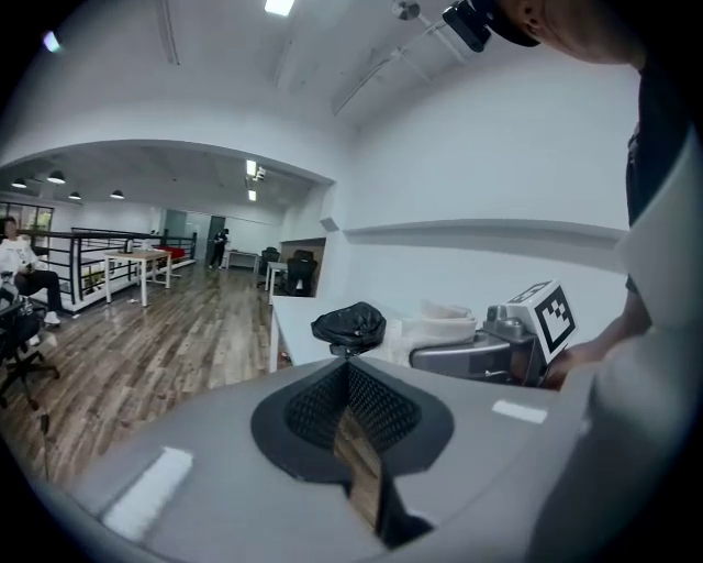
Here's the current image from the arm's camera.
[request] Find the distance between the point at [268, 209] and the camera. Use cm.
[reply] 546.5 cm.
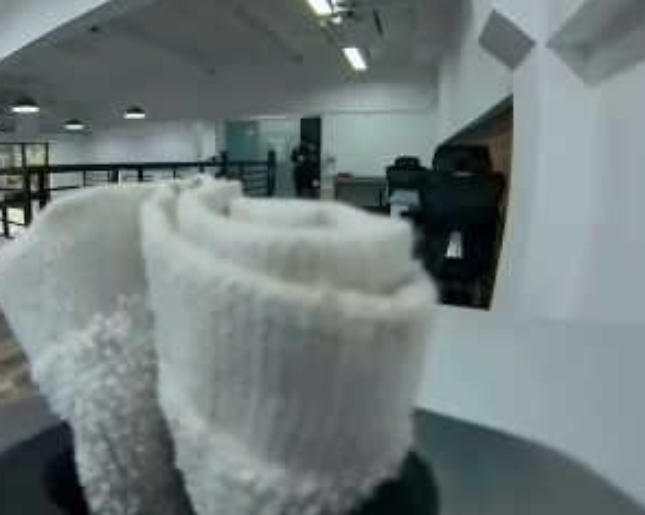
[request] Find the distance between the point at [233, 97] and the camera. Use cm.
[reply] 509.6 cm.
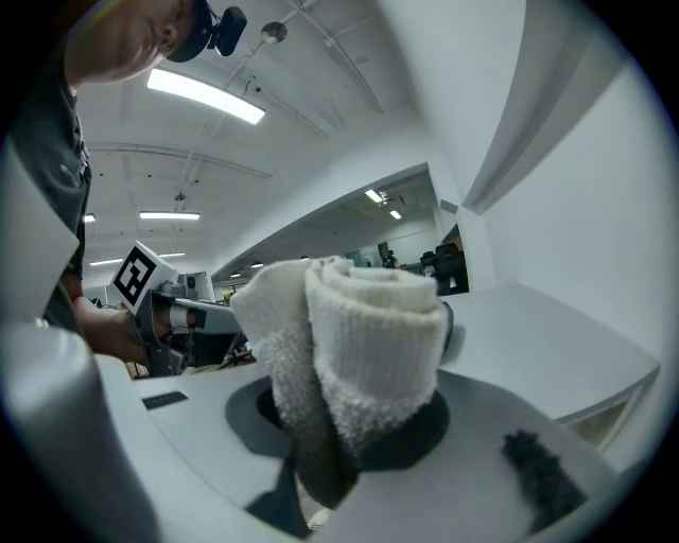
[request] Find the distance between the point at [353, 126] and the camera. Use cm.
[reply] 191.4 cm.
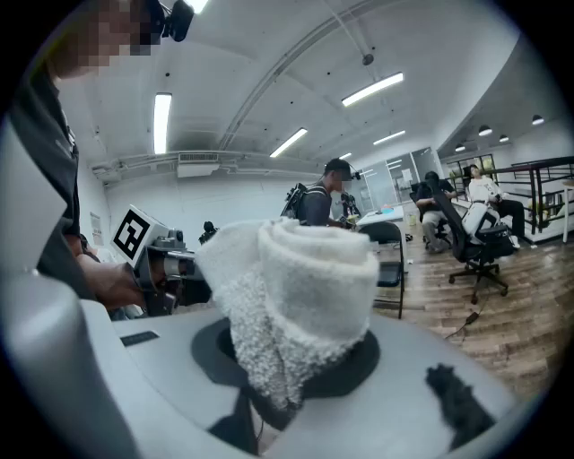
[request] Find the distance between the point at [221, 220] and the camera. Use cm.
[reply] 348.5 cm.
